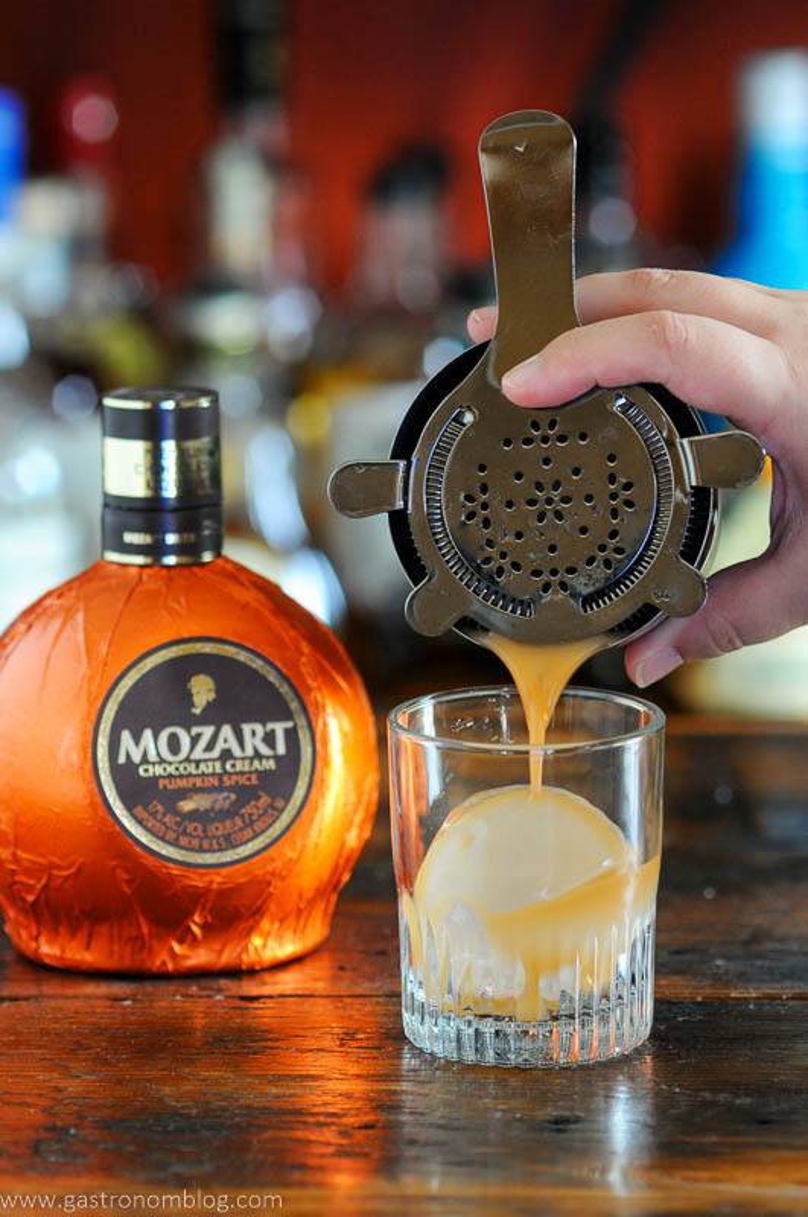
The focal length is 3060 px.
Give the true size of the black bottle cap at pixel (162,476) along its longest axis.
Approx. 5.3 cm

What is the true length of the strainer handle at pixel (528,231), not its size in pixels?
Approx. 7.7 cm

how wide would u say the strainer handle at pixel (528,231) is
Approx. 2.2 cm

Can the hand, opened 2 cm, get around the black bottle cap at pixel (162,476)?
No

